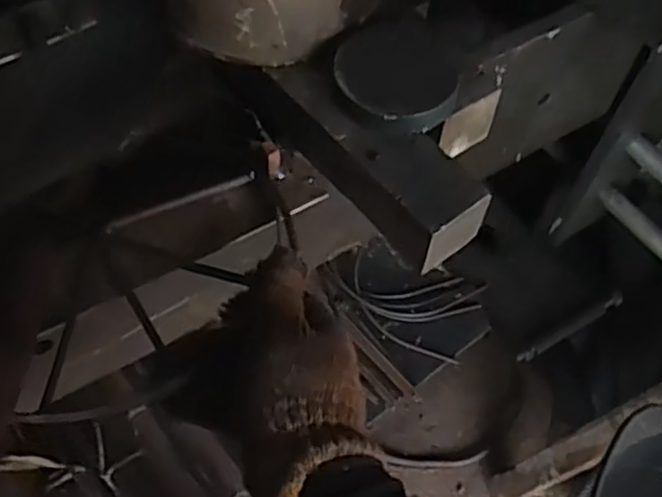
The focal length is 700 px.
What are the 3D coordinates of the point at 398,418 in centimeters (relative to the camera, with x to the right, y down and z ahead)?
(12.9, 32.5, 133.0)

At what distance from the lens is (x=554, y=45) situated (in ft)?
1.884

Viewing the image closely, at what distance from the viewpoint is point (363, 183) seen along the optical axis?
0.437 metres

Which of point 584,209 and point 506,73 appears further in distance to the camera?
point 584,209

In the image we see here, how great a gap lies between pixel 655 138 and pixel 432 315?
39.6cm

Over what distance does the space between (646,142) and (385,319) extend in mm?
439

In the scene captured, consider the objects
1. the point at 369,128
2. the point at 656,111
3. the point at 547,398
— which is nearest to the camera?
the point at 369,128

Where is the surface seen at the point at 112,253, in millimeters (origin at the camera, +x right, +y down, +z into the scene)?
(-133, 3, 425)

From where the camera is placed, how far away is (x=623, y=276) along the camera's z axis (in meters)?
1.246

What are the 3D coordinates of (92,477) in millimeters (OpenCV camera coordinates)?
(-304, 292, 888)

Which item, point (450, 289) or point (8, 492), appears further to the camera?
point (450, 289)

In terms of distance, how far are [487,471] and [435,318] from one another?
44.4 cm

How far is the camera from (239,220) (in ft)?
1.435

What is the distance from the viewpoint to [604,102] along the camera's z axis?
72.4cm

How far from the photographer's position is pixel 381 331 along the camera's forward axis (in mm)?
1026

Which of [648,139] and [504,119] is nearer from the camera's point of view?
[504,119]

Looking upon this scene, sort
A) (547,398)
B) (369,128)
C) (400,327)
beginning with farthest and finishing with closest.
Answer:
1. (547,398)
2. (400,327)
3. (369,128)

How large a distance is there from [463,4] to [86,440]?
0.715 metres

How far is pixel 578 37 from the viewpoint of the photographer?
0.585m

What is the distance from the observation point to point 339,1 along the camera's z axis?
0.440m

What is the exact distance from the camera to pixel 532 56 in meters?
0.568

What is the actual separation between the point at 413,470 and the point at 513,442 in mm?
199

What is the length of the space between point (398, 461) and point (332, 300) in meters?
0.465
